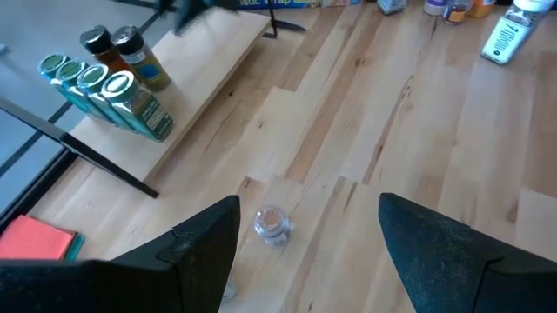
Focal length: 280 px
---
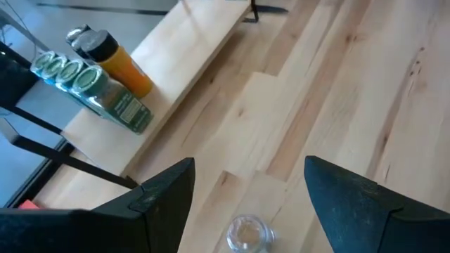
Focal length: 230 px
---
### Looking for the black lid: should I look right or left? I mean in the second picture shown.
left

